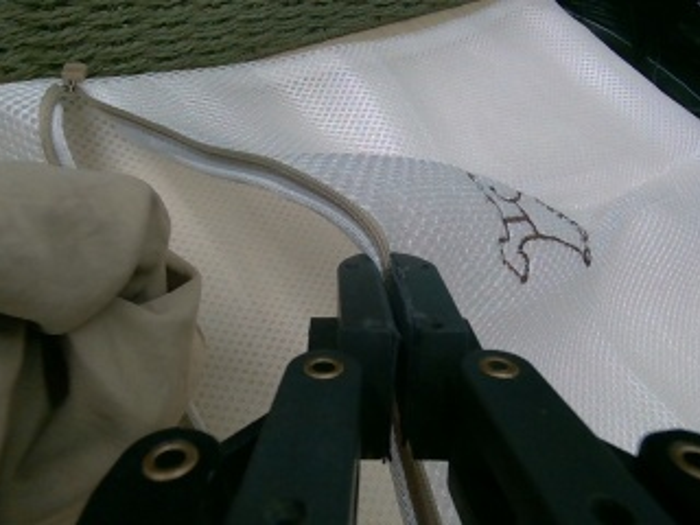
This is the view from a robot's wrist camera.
Of the spot at pixel column 615, row 499 and the spot at pixel column 261, row 309, the more remote from the camera is the spot at pixel column 261, row 309.
Of the spot at pixel column 344, row 27 and the spot at pixel column 243, row 147, the more remote from the camera is the spot at pixel column 344, row 27.
Of the spot at pixel column 628, row 278 and the spot at pixel column 449, row 355, the more remote from the camera is the spot at pixel column 628, row 278.
The camera is separated from the spot at pixel column 631, row 77 by 0.37 metres.
